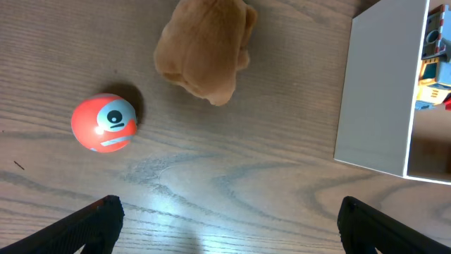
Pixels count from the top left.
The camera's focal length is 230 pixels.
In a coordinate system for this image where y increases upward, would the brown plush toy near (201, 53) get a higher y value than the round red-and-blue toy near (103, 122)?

yes

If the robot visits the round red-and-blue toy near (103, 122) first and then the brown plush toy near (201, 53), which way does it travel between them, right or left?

right

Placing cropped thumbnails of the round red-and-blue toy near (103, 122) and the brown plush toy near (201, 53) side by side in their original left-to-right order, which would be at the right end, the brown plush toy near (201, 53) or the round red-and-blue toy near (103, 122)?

the brown plush toy

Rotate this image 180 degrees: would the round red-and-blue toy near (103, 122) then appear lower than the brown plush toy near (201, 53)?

no

